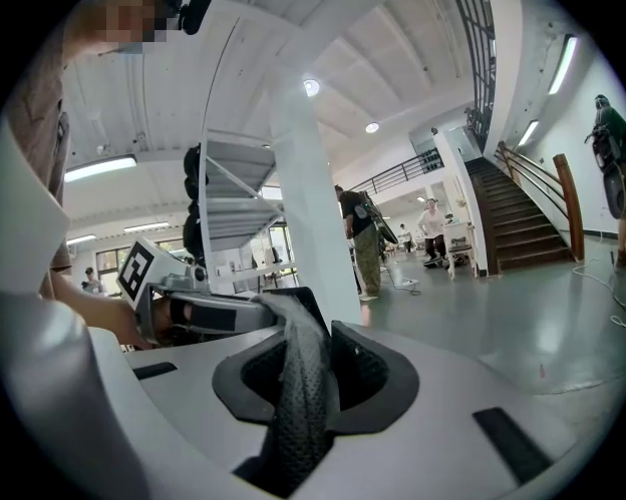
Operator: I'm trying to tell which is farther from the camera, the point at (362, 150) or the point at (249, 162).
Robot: point at (362, 150)
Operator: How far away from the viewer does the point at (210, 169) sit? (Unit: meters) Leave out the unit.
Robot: 0.87
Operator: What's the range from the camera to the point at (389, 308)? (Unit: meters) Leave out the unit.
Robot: 1.45
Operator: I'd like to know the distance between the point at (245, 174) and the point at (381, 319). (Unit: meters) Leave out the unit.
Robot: 1.78
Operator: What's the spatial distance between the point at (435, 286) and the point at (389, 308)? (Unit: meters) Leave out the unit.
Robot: 0.79
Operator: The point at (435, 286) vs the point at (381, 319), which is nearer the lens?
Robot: point at (381, 319)
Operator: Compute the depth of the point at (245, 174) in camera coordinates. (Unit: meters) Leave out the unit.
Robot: 1.14
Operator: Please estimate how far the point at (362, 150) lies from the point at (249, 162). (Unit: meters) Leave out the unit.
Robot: 6.85
